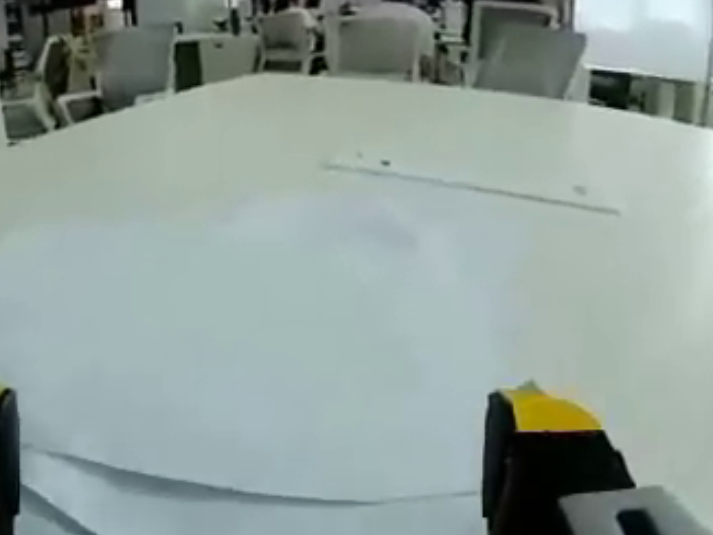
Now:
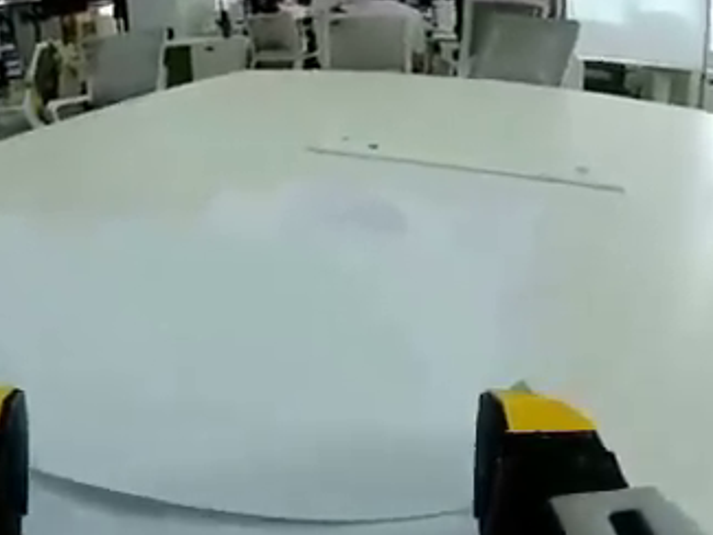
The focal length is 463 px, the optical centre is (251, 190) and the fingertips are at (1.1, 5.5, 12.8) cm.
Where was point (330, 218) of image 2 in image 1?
[343, 233]
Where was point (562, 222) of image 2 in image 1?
[564, 237]
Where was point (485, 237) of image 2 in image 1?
[488, 254]
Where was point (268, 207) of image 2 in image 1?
[281, 217]
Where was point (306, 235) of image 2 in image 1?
[321, 249]
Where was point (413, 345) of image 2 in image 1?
[421, 351]
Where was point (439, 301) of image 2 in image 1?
[444, 312]
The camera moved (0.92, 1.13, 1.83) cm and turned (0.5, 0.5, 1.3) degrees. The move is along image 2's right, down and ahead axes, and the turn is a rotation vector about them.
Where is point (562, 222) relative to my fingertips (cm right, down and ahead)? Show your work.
Match in image 1: (564, 237)
Lens distortion: too large to triangulate
Depth ≈ 24.9 cm
Right of the camera ≈ 20.1 cm
Down from the camera ≈ 2.0 cm
From the fingertips = (right, down, depth) - fingertips = (20.1, 2.0, 24.9) - (1.1, 5.5, 12.8) = (19.0, -3.5, 12.1) cm
Is that point where the fingertips would close? no
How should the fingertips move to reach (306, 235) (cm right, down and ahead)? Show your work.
Match in image 1: (321, 249)
Lens distortion: small
With the camera's turn undone = (321, 249) rotated by (-0.5, -0.5, -1.3) degrees = (318, 251)
Shift in y = 251 - 235 = 16 px
Pixels from centre = 251 - 190 = 61 px
Depth = (focal length * move down - pixels from centre * move ahead) / shift = (463 * 1.13 - 61 * 1.83) / 16 = (523.19 - 111.63) / 16 = 411.56 / 16 = 25.7 cm
Right of the camera = (x - centre x) * depth / focal length = (306 - 251) * 25.7 / 463 = 3.1 cm
Down from the camera = (y - centre y) * depth / focal length = (235 - 190) * 25.7 / 463 = 2.5 cm
From the fingertips = (right, down, depth) - fingertips = (3.1, 2.5, 25.7) - (1.1, 5.5, 12.8) = (2.0, -3.0, 12.9) cm
Is that point where the fingertips would close? no
